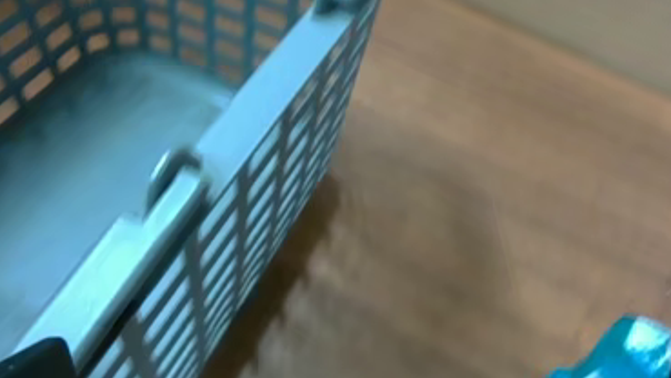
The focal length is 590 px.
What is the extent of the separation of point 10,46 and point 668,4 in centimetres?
57.9

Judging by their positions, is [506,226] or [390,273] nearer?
[390,273]

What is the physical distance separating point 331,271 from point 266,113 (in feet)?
0.948

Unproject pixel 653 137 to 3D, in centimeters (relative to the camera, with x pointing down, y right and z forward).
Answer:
(-5.2, 32.1, 56.9)

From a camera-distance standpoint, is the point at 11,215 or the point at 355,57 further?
the point at 11,215

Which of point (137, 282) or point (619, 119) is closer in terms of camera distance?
point (137, 282)

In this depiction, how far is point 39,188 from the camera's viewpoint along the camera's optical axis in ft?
1.484

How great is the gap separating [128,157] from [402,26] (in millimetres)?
319

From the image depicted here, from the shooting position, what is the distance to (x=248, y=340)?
0.425 m

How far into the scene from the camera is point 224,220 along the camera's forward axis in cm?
24.8

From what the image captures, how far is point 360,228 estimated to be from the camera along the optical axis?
0.483 metres

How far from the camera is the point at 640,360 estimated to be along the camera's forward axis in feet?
0.997

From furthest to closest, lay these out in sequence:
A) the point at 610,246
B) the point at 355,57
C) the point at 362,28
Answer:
the point at 610,246 → the point at 355,57 → the point at 362,28

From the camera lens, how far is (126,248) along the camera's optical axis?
0.468 ft

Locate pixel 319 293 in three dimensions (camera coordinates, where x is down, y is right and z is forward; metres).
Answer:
(0.078, -0.011, 0.449)

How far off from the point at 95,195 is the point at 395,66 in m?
0.306

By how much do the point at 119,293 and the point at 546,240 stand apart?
0.421m

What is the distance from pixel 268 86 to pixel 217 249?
94 mm

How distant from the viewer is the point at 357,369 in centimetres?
41.9

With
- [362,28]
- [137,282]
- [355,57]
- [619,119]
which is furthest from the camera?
[619,119]

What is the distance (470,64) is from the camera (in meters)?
0.603

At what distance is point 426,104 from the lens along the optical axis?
0.565 m

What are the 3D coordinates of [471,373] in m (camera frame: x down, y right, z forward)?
(0.132, 0.099, 0.423)
